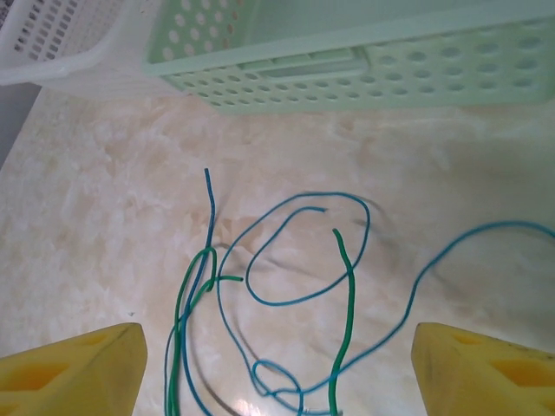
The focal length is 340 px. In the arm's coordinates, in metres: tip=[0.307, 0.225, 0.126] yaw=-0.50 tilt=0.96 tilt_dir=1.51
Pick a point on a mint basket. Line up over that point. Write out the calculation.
Mint basket: at (365, 69)
Going straight down, the gripper lands at: (387, 343)
Offset right in the image ≈ 0.020 m, after correcting for the viewing angle (in raw pixels, the point is left of the landing spot)
Offset up in the image ≈ 0.134 m
Image right, in the arm's axes = (cos(yaw), sin(yaw)) = (cos(-0.50), sin(-0.50)) = (0.878, -0.479)
Image up, in the arm's axes = (-sin(yaw), cos(yaw)) = (0.479, 0.878)
Move = offset right × image right + offset up × image up = 0.020 × (0.878, -0.479) + 0.134 × (0.479, 0.878) = (0.082, 0.108) m
New position = tip + move = (0.307, 0.225) + (0.082, 0.108) = (0.389, 0.333) m
Length of the move = √(0.082² + 0.108²) = 0.136 m
Already lined up (within 0.02 m)? 0.136 ≥ 0.02, so no
